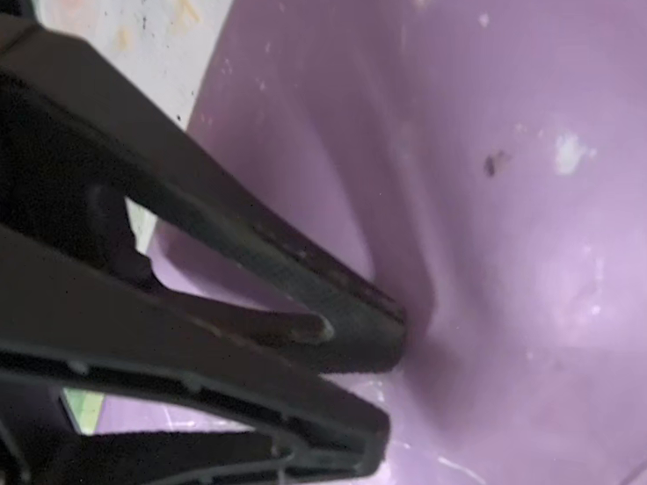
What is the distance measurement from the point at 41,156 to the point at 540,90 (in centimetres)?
8.2

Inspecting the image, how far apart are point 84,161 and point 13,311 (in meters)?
0.036

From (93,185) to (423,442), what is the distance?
0.073m

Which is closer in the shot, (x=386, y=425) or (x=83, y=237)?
(x=386, y=425)

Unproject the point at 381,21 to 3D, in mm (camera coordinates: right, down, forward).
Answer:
(11, -36, 117)

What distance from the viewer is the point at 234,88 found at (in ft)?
0.488

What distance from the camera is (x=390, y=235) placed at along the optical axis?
0.382ft

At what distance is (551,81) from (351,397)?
5.3 cm

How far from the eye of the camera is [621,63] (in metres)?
0.084

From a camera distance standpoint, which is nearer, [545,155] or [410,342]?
[545,155]

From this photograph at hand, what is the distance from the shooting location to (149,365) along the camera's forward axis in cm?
8.0

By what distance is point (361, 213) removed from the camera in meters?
0.122

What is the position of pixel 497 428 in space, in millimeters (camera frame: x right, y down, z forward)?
(29, 29, 94)

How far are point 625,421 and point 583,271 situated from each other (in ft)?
0.069

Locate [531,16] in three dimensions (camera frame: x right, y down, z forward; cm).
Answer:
(3.1, -3.0, 9.4)

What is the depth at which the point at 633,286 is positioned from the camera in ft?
0.264

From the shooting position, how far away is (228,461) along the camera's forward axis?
0.097 metres

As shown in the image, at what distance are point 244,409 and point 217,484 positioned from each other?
2.2cm

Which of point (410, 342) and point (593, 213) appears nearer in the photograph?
point (593, 213)

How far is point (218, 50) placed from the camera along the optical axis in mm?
154

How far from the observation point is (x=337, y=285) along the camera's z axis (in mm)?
106
